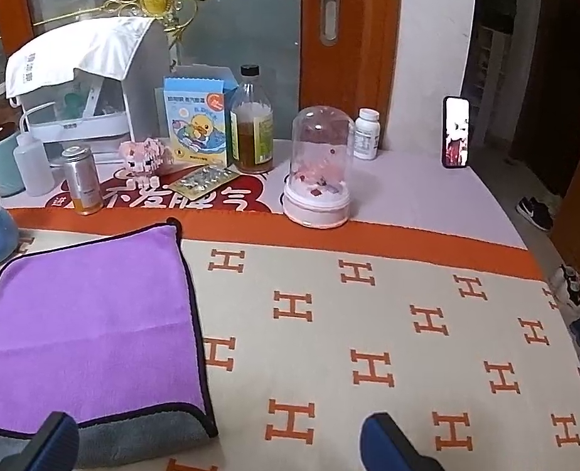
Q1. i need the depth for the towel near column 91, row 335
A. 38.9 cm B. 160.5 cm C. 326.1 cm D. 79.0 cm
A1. A

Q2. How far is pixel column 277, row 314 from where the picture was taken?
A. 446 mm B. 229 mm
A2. A

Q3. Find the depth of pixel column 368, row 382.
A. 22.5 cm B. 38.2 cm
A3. B

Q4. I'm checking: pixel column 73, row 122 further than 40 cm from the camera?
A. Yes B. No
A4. A

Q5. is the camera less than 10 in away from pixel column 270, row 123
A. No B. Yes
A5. A

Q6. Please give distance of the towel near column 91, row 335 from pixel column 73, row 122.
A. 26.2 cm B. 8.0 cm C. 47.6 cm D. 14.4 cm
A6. C

